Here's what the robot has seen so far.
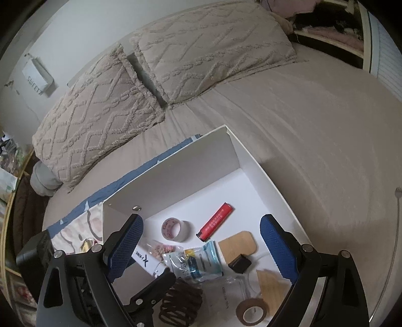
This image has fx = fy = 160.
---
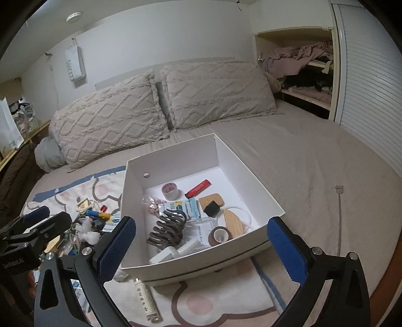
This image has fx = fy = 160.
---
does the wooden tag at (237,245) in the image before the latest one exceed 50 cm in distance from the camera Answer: nope
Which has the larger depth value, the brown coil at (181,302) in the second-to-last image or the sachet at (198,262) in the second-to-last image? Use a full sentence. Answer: As for the brown coil at (181,302) in the second-to-last image and the sachet at (198,262) in the second-to-last image, the farther away is the sachet.
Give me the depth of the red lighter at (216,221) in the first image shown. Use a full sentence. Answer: By my estimate, the red lighter at (216,221) in the first image shown is 25.3 cm from the camera.
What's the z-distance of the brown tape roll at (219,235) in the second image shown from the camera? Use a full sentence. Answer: From the lens, the brown tape roll at (219,235) in the second image shown is about 27.9 cm away.
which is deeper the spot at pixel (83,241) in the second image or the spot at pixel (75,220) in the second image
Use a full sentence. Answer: Of the two, the spot at pixel (83,241) in the second image and the spot at pixel (75,220) in the second image, the farther is the spot at pixel (75,220) in the second image.
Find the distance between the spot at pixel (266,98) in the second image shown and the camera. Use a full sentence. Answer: By my estimate, the spot at pixel (266,98) in the second image shown is 82.0 cm from the camera.
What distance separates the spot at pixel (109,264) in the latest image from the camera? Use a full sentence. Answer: In camera coordinates, the spot at pixel (109,264) in the latest image has a depth of 6.2 cm.
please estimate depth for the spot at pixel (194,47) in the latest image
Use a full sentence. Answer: The distance from the camera to the spot at pixel (194,47) in the latest image comes out to 90.7 cm.
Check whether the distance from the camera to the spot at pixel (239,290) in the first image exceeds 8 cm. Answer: yep
